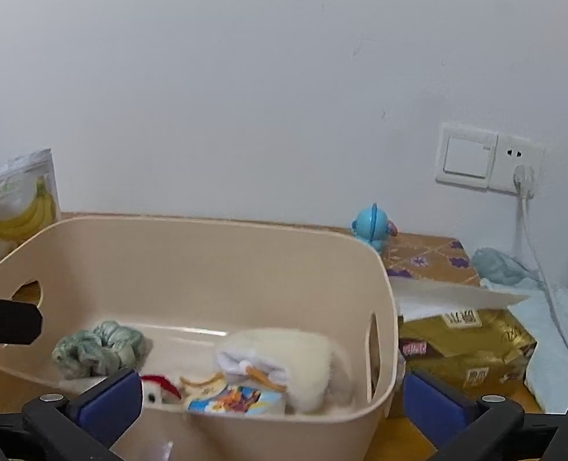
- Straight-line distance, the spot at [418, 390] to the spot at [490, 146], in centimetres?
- Best guess: 56.1 centimetres.
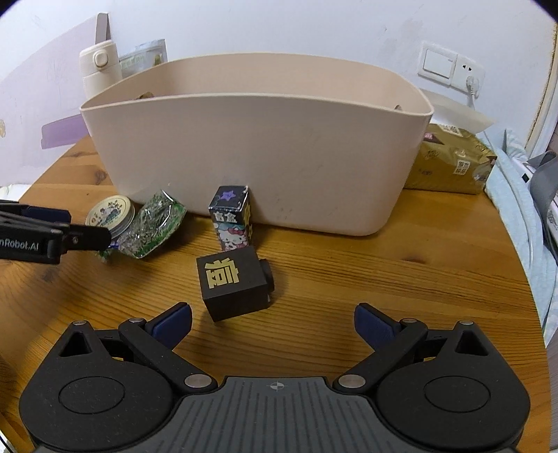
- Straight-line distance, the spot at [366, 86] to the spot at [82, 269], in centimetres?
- Best guess: 36.3 centimetres.
